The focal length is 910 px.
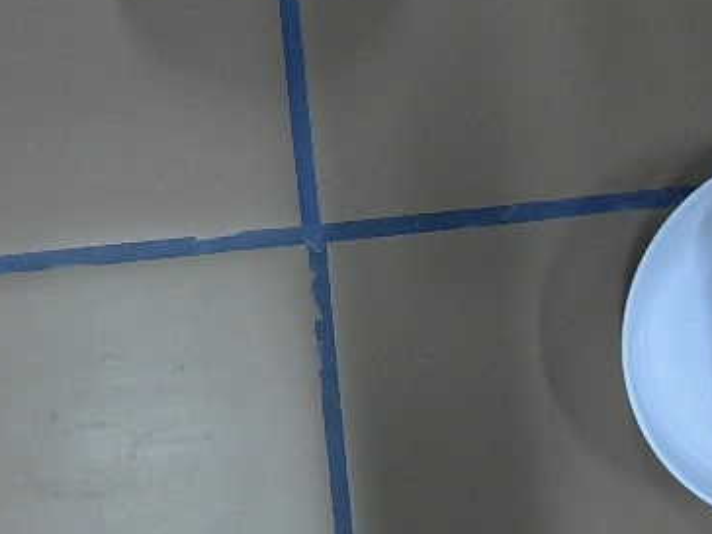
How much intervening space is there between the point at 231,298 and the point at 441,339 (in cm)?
11.5

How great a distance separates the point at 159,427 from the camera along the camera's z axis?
1.597 feet

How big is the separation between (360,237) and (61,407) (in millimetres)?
187

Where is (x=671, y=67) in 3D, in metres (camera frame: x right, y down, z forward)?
(0.165, -0.104, 0.493)

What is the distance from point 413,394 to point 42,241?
21.6 cm

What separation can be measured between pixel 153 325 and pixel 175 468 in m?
0.080

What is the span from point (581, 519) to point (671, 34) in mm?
264

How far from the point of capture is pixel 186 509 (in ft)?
1.607

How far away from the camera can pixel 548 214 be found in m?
0.493

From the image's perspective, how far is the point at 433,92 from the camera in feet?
1.594

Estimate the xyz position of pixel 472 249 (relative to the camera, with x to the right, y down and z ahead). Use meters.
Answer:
(0.062, -0.009, 0.492)

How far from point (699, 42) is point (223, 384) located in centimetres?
30.9

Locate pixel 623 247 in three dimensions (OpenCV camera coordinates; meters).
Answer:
(0.142, -0.010, 0.497)

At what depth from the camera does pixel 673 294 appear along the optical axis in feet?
1.621

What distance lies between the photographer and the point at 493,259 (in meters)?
0.492

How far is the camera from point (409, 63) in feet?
1.589

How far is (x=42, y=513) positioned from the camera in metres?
0.485

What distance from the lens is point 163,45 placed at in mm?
476
